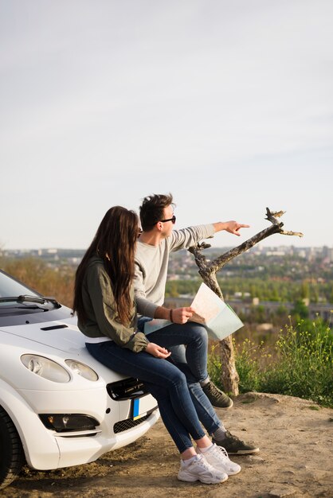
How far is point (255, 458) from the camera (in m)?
4.55
